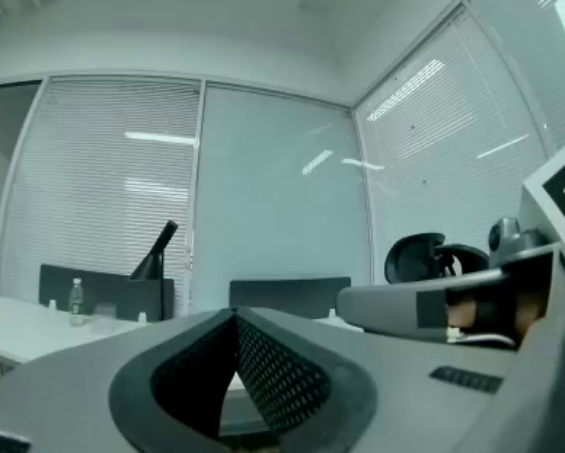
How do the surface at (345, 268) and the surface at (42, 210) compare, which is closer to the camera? surface at (42, 210)
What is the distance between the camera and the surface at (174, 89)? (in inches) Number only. 46.9
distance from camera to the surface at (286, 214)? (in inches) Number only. 54.6
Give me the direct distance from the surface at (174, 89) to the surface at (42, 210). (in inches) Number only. 45.9
